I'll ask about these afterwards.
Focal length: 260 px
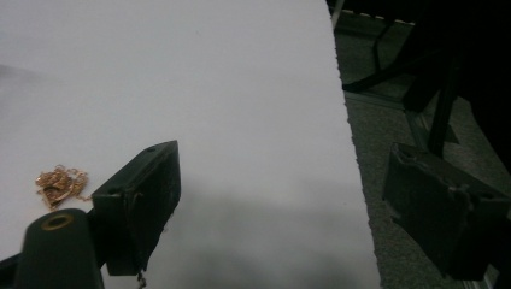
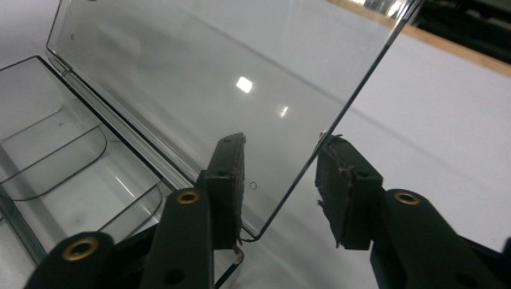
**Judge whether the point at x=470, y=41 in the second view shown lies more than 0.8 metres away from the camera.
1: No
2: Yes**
2

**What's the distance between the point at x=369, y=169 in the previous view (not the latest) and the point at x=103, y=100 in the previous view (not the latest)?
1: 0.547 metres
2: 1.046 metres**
2

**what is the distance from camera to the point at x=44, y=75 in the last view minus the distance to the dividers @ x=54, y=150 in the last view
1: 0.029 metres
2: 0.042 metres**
2

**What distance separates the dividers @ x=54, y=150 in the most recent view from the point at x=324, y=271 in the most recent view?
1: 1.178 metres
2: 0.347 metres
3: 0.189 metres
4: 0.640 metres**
3

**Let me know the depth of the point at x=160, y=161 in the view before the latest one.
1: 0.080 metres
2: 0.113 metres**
1

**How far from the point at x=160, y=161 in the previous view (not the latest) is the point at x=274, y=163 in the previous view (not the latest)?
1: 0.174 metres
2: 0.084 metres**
2

